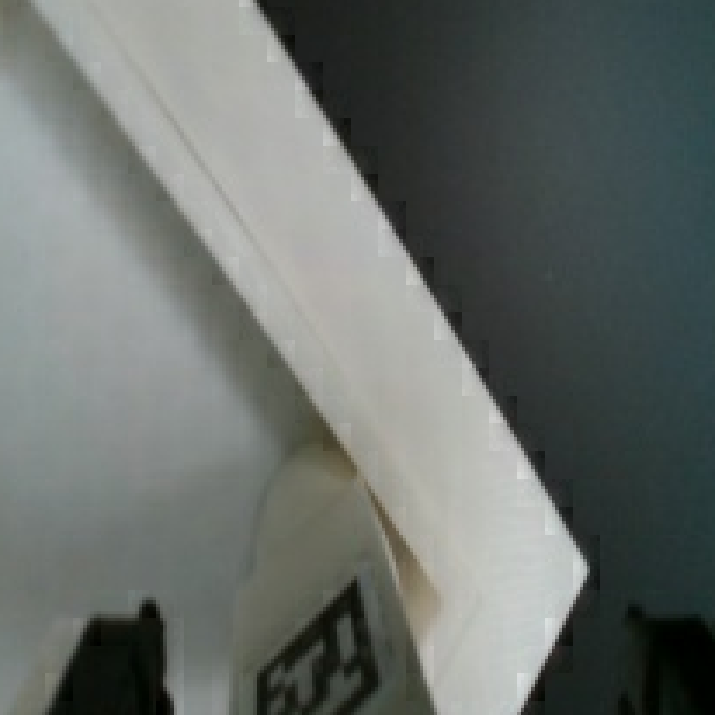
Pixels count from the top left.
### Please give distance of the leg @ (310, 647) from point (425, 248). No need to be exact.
about 74 millimeters

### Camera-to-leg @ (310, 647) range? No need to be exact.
about 89 millimeters

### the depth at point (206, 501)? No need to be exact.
about 135 millimeters

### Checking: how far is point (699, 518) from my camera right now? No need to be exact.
about 169 millimeters

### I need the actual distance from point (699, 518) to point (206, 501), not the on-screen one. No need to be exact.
about 147 millimeters

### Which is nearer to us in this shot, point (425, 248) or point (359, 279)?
point (359, 279)

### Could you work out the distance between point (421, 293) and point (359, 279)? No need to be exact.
about 13 millimeters

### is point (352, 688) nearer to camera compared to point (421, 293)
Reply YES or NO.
YES

